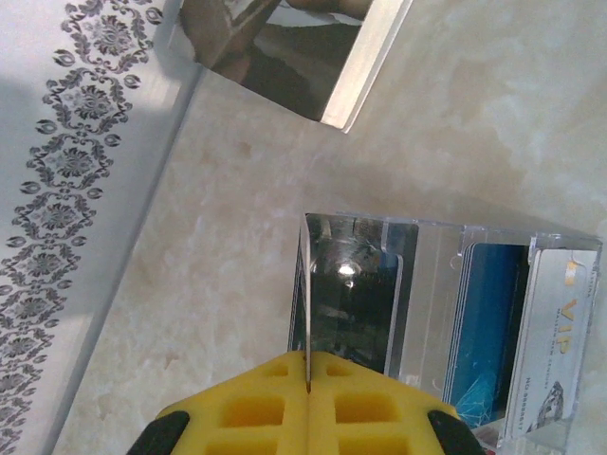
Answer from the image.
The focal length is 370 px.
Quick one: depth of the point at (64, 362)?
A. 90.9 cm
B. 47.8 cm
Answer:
B
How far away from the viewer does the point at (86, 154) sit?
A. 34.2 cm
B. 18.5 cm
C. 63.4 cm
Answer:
A
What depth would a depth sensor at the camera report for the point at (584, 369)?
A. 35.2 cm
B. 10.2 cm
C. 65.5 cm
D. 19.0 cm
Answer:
D
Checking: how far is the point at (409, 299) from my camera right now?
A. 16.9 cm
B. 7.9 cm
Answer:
A
